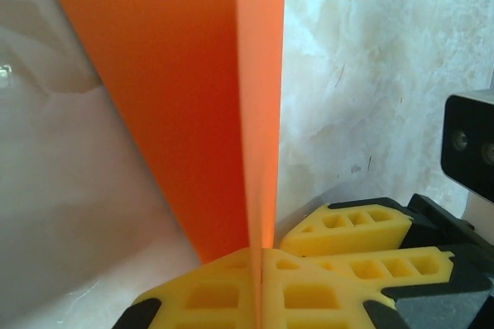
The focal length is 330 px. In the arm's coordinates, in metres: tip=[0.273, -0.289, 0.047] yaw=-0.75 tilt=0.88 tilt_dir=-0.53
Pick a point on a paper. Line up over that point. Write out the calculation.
Paper: at (259, 109)
Spot straight below the gripper: (196, 228)
Error right in the picture: about 0.029 m
Error up in the picture: about 0.038 m
Picture right, in the arm's axes = (cos(yaw), sin(yaw)) = (cos(-0.75), sin(-0.75)) = (0.732, -0.682)
Picture up, in the arm's axes = (-sin(yaw), cos(yaw)) = (0.682, 0.732)
Move = error right * picture right + error up * picture up = 0.029 * (0.732, -0.682) + 0.038 * (0.682, 0.732) = (0.047, 0.008) m
Target = tip + move = (0.273, -0.289) + (0.047, 0.008) = (0.320, -0.281) m
Length of the move = sqrt(0.047^2 + 0.008^2) = 0.048 m
Lined up to begin with (within 0.02 m)? 0.048 >= 0.02, so no
